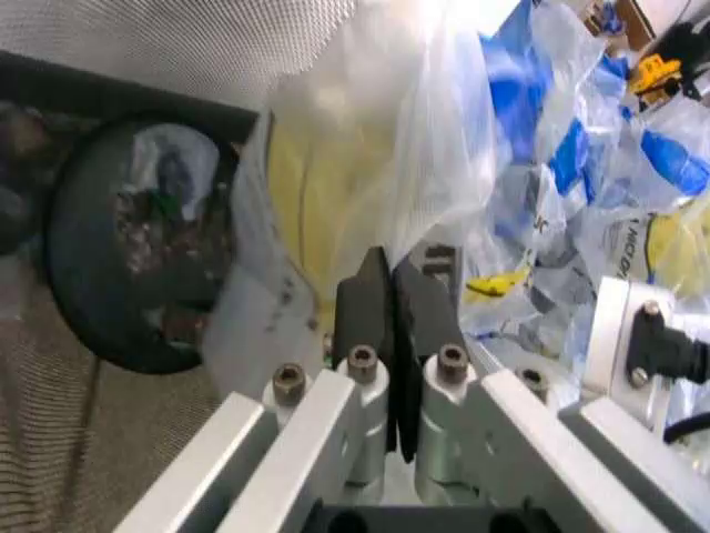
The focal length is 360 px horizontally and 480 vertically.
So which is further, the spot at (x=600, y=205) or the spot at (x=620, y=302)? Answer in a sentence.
Of the spot at (x=600, y=205) and the spot at (x=620, y=302), the more distant from the viewpoint is the spot at (x=600, y=205).
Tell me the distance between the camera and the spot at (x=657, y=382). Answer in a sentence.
Looking through the camera, the spot at (x=657, y=382) is about 0.135 m away.
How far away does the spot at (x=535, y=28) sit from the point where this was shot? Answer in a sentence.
The spot at (x=535, y=28) appears at a camera distance of 0.681 m.
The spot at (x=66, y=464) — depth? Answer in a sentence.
The distance between the lens and the spot at (x=66, y=464) is 0.323 m.
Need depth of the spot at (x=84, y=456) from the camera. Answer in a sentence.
The photo places the spot at (x=84, y=456) at a depth of 0.333 m.
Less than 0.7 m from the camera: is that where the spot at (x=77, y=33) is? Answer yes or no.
Yes.
